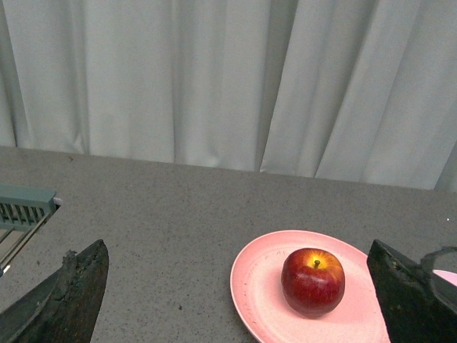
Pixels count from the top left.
To aim at the plate @ column 344, row 342, where should the TCP go, across and up or down, in mm? Answer in a sentence. -> To face the plate @ column 344, row 342 head-on, the hand should translate 158 mm to the right and 278 mm down.
Tell me whether the hand should shift up or down, as the wrist camera sees it, to point at the apple. Answer in a sentence. -> To face the apple head-on, the arm should shift in its camera frame down.
gripper has to go left to reach the apple? -> No.
How much further along its pointing direction must the tool tip go to reach the level of the plate @ column 344, row 342, in mm? Answer in a sentence. -> Depth-wise, along the approach, the plate @ column 344, row 342 lies in front of the fingers by 155 mm.
Question for the scene: gripper goes 100 mm ahead in its facing direction — is the apple still beyond it? -> Yes.
